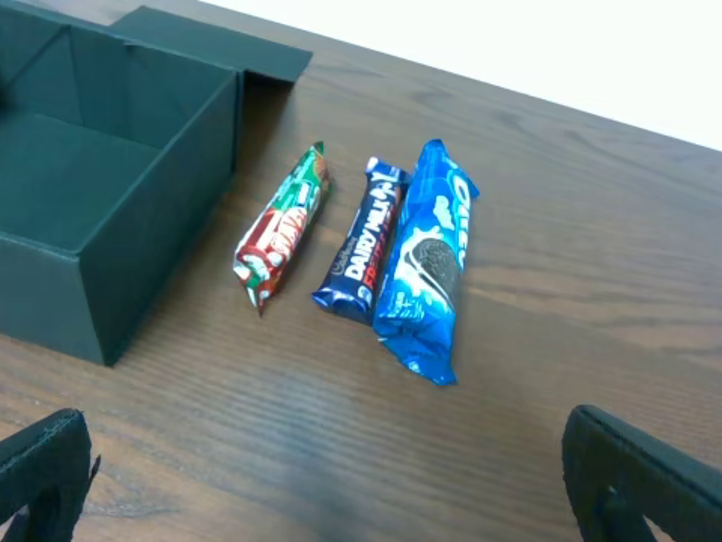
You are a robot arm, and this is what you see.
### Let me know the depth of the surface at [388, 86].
0.513m

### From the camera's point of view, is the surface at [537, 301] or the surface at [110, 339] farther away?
the surface at [537, 301]

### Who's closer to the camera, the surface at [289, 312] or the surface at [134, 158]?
the surface at [289, 312]

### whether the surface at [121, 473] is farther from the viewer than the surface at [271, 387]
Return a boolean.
false

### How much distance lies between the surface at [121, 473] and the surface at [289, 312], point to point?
0.120m

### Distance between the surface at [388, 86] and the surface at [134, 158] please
0.282m

